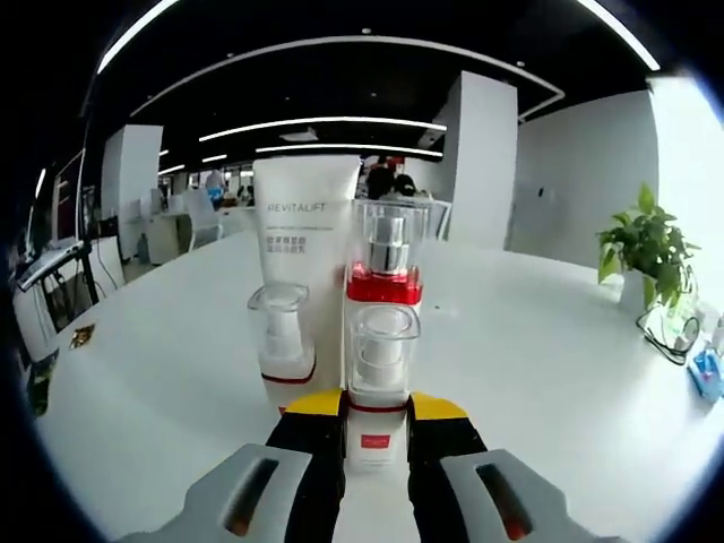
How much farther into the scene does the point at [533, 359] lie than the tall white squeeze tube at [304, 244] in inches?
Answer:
5.4
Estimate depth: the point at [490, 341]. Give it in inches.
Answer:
11.5
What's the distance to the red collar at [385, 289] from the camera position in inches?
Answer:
4.3
